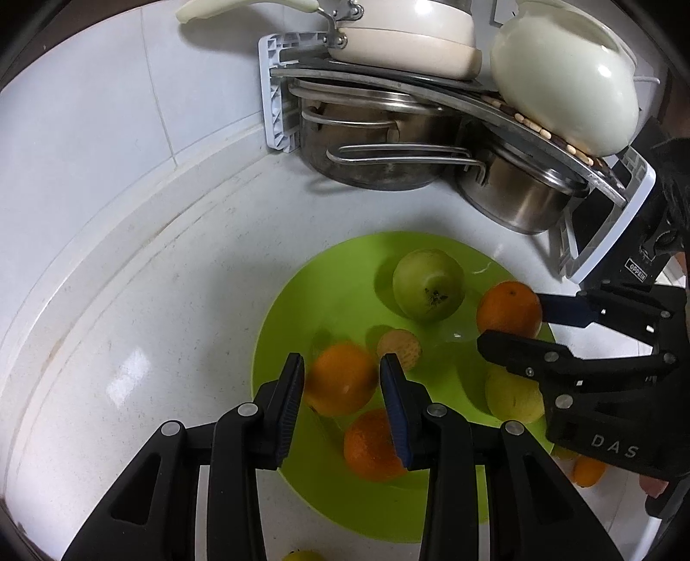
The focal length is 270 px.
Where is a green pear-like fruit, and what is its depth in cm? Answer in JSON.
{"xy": [427, 285], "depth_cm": 15.1}
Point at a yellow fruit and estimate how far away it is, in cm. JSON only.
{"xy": [511, 399], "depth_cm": 11.7}
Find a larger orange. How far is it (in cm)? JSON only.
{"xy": [509, 309], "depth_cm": 11.9}
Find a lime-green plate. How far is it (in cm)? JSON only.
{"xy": [293, 328], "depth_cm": 16.4}
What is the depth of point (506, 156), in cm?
20.0
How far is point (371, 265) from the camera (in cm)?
19.7
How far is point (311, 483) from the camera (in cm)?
11.1
